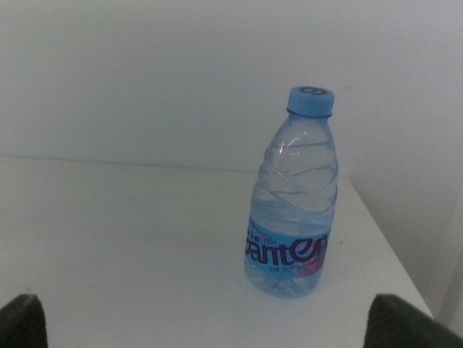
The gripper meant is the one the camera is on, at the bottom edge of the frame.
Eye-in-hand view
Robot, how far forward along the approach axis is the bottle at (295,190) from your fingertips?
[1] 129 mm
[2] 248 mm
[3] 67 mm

2

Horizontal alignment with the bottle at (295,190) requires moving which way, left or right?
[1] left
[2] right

2

